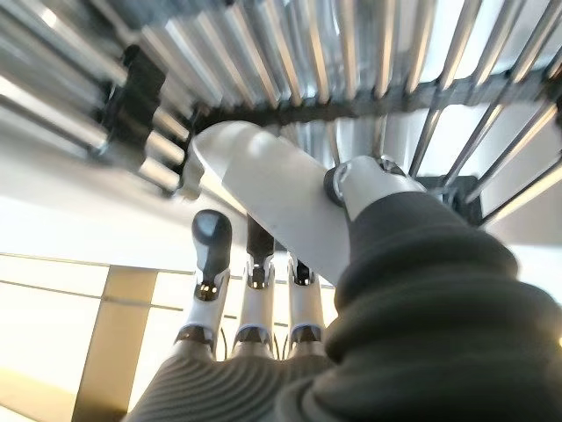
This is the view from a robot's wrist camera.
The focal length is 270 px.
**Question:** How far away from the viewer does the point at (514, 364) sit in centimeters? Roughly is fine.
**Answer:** 4cm

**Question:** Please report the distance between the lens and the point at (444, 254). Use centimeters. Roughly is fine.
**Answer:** 5cm

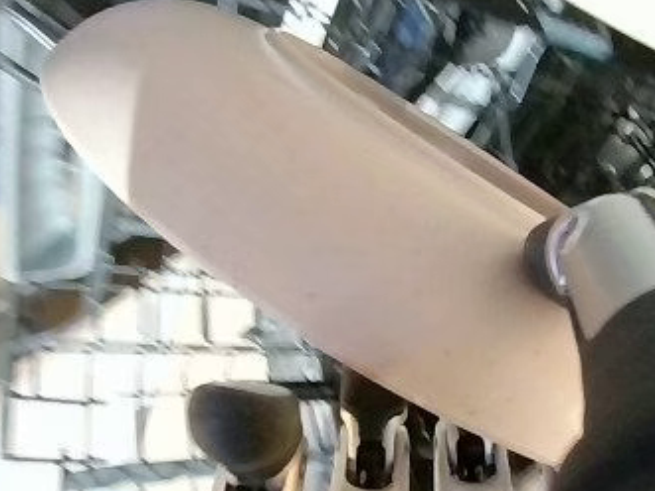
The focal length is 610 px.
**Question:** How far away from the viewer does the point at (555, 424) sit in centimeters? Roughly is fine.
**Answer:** 11cm

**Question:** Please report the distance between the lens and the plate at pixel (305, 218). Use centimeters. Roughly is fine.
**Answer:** 11cm

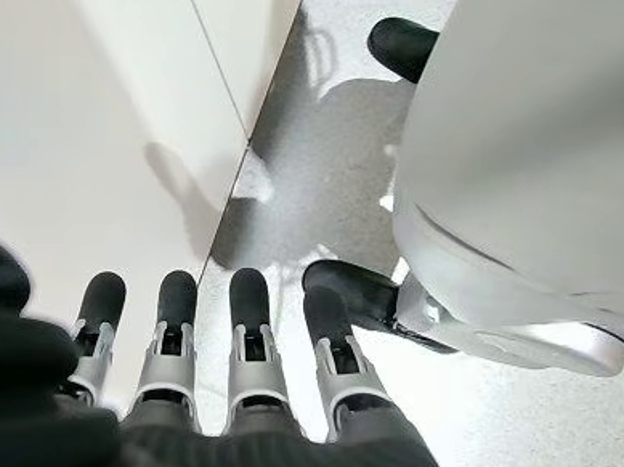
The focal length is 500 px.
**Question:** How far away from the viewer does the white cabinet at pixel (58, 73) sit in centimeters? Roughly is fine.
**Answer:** 21cm

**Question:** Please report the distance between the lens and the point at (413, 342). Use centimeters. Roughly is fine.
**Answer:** 65cm

